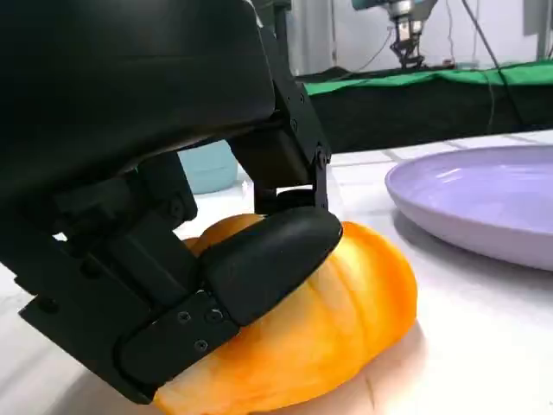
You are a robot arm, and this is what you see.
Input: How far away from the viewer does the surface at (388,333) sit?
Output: It's roughly 4.4 inches from the lens.
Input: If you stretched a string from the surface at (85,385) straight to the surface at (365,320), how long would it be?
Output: Just about 4.2 inches.
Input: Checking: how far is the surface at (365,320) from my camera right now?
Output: The depth is 4.2 inches.
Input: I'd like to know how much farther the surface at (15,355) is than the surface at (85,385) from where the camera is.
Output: by 0.8 inches
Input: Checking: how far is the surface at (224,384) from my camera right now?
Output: Estimated at 3.7 inches.
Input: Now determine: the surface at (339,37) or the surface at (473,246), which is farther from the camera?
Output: Farther: the surface at (339,37)
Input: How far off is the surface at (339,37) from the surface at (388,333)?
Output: roughly 92.6 inches
